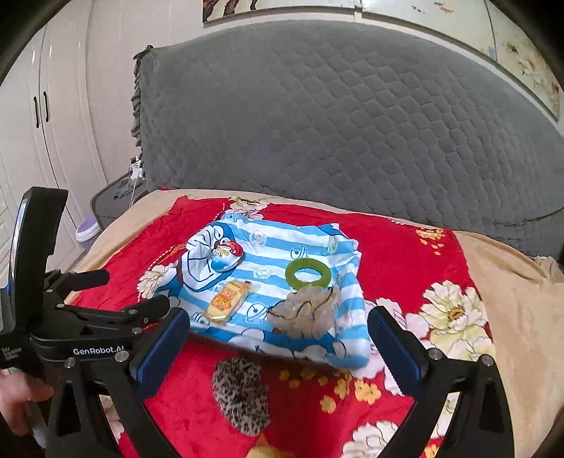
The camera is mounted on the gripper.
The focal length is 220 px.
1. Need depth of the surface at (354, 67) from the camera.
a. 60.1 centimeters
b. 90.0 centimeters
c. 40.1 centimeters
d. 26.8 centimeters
c. 40.1 centimeters
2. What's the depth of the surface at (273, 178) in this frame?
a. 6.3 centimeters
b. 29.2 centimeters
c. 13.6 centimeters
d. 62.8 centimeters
d. 62.8 centimeters
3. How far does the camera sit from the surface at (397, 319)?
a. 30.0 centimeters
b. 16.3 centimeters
a. 30.0 centimeters
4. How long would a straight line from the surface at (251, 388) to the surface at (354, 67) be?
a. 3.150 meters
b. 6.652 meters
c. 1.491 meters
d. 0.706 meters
d. 0.706 meters
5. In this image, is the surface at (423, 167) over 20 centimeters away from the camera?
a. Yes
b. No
a. Yes
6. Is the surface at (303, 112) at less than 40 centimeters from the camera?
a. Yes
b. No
b. No
